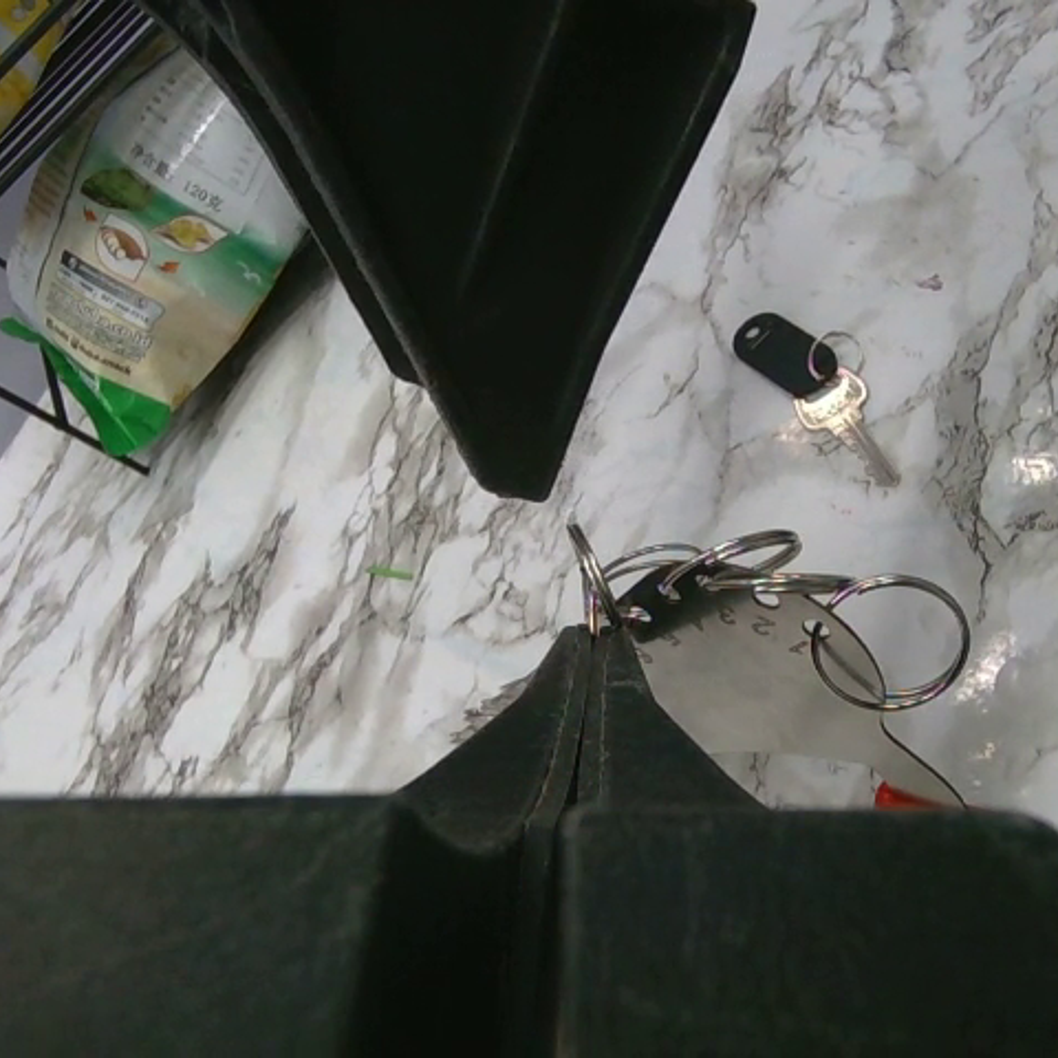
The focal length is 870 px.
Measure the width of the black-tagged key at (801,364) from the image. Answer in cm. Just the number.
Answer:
2
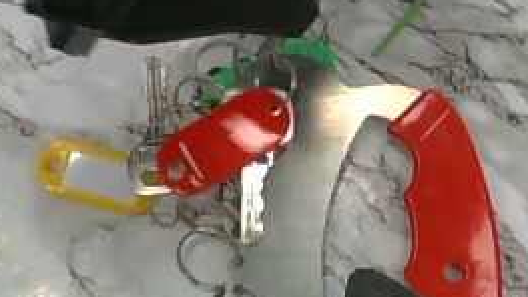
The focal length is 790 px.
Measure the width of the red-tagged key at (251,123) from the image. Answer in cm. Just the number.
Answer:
2
